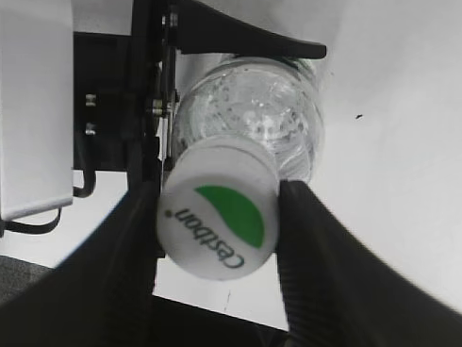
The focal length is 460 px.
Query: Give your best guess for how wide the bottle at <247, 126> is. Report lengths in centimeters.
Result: 5.2 cm.
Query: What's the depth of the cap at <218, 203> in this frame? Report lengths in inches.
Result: 4.3 in.
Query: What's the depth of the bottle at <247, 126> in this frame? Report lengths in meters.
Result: 0.166 m.
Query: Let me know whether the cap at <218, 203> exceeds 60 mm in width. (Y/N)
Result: N.
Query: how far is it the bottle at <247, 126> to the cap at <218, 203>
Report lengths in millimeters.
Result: 60 mm.
